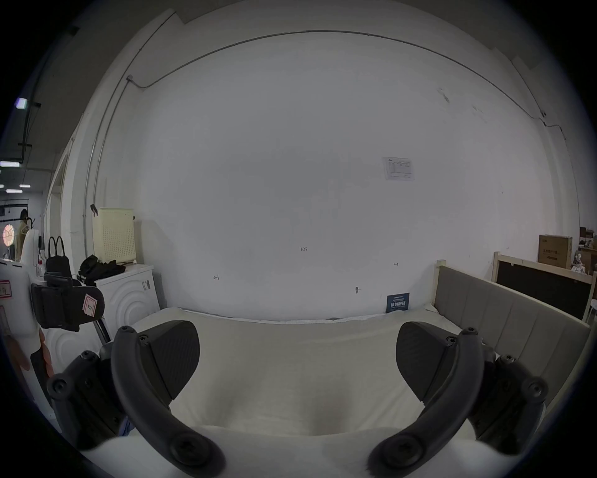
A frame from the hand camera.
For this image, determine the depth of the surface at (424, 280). approx. 102.8 centimeters
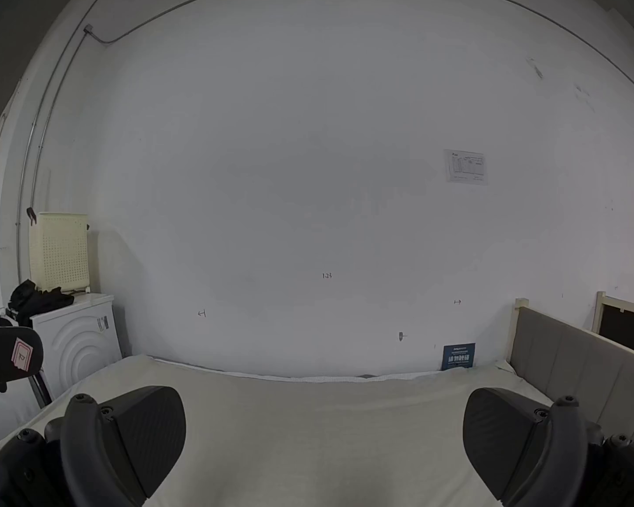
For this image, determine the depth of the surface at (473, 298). approx. 101.4 centimeters
